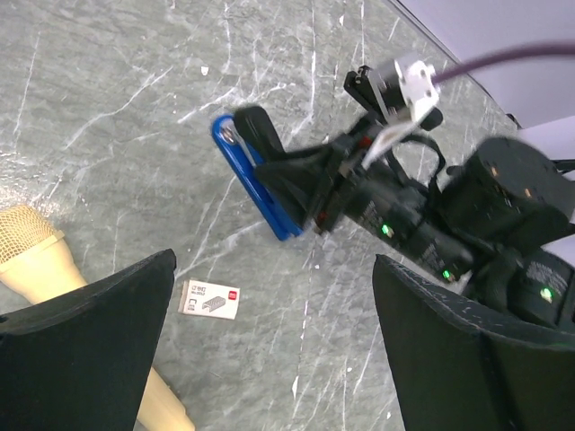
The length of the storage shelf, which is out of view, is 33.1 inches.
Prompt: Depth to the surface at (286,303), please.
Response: Around 40.4 centimetres.

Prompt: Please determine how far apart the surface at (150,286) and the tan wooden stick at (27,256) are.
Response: Around 16.2 centimetres.

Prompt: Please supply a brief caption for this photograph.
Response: Gripper above assorted objects on grey marble

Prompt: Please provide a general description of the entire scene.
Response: A grey, marble-patterned surface is viewed from above, with two dark gripper fingers at the lower edge. On or above the surface are a tan rod-like object with a textured head, a long blue object, and a small white rectangular item with printing. A large black object with purplish clustered tips extends in from the right.

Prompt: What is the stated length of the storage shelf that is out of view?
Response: The storage shelf is stated to be 33.1 inches long.

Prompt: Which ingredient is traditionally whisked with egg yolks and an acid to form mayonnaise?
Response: Oil

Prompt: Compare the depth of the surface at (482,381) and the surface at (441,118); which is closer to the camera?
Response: The surface at (482,381).

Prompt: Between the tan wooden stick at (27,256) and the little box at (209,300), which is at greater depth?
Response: The little box.

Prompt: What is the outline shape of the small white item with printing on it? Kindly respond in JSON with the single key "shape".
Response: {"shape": "rectangle"}

